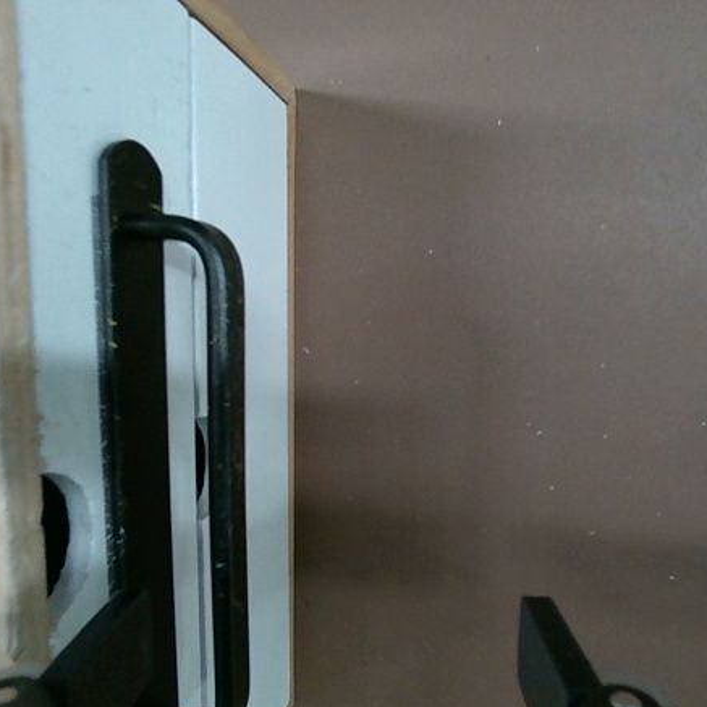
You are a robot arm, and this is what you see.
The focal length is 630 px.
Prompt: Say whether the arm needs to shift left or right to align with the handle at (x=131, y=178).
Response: left

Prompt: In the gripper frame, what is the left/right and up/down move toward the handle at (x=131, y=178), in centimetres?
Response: left by 5.9; up by 12.2

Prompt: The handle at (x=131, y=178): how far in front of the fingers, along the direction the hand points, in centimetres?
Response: 2.3

